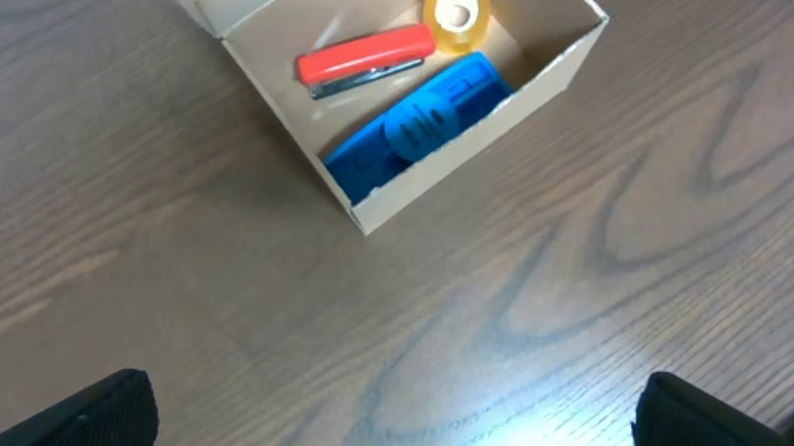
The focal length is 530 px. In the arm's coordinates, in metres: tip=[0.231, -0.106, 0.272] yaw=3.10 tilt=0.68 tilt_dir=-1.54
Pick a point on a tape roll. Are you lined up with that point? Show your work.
Tape roll: at (456, 7)
Where the gripper would land if lowered straight down: (410, 351)
Offset right in the image ≈ 0.035 m
Offset up in the image ≈ 0.258 m
Image right, in the arm's axes = (cos(yaw), sin(yaw)) = (cos(3.10), sin(3.10)) = (-0.999, 0.042)
Image up, in the arm's axes = (-sin(yaw), cos(yaw)) = (-0.042, -0.999)
Move = offset right × image right + offset up × image up = 0.035 × (-0.999, 0.042) + 0.258 × (-0.042, -0.999) = (-0.046, -0.256) m
New position = tip + move = (0.231, -0.106) + (-0.046, -0.256) = (0.185, -0.362) m
Length of the move = √((-0.046)² + (-0.256)²) = 0.260 m
Lined up (within 0.02 m)? 0.260 ≥ 0.02, so no
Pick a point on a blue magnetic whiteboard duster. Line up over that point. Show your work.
Blue magnetic whiteboard duster: at (459, 95)
Where the gripper would land if lowered straight down: (410, 351)
Offset right in the image ≈ 0.036 m
Offset up in the image ≈ 0.180 m
Image right, in the arm's axes = (cos(yaw), sin(yaw)) = (cos(3.10), sin(3.10)) = (-0.999, 0.042)
Image up, in the arm's axes = (-sin(yaw), cos(yaw)) = (-0.042, -0.999)
Move = offset right × image right + offset up × image up = 0.036 × (-0.999, 0.042) + 0.180 × (-0.042, -0.999) = (-0.044, -0.178) m
New position = tip + move = (0.231, -0.106) + (-0.044, -0.178) = (0.187, -0.284) m
Length of the move = √((-0.044)² + (-0.178)²) = 0.183 m
Lined up already (within 0.02 m)? 0.183 ≥ 0.02, so no
